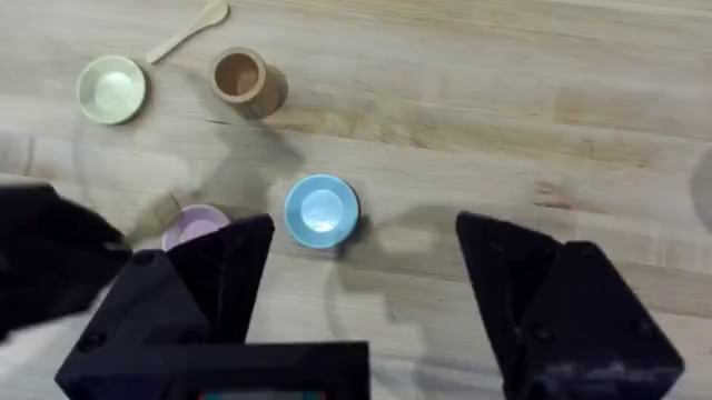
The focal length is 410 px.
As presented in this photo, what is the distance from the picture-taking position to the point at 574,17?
44.3 centimetres

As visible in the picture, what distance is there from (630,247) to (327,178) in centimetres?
31.9

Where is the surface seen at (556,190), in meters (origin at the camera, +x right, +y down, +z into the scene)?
(0.205, -0.003, 0.425)

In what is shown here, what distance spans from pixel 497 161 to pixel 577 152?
0.275ft

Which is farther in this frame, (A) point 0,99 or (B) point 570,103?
(A) point 0,99

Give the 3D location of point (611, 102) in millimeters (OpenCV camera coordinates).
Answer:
(266, -97, 431)

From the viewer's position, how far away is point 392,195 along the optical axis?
0.435 metres

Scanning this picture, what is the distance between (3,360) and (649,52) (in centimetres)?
77.1

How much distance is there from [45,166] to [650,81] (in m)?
0.672

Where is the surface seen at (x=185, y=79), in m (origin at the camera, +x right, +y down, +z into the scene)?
(-0.199, -0.130, 0.461)

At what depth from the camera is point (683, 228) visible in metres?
0.415

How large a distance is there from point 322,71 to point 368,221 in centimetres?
17.5

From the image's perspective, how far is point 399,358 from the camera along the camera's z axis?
1.373 feet

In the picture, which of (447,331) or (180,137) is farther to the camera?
(180,137)

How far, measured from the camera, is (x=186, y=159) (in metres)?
0.452

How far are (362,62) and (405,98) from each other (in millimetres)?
63

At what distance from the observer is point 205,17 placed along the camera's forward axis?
1.530ft

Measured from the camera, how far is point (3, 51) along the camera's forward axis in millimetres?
478

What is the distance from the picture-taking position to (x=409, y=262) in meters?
0.427

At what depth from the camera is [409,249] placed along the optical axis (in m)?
0.428

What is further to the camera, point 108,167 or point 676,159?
point 108,167
